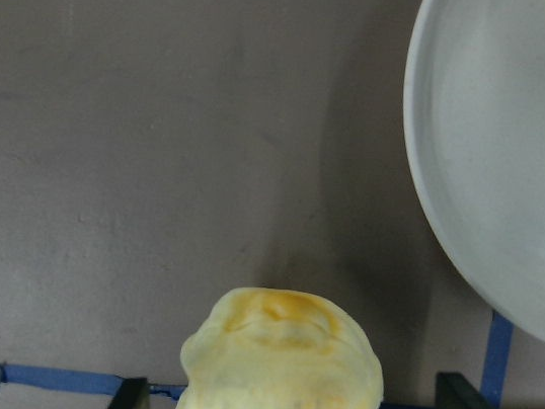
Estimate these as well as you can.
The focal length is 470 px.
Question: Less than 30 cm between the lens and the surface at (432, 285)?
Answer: yep

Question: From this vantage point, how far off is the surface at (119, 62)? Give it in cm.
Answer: 19.1 cm

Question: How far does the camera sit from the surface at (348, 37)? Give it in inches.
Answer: 7.6 in

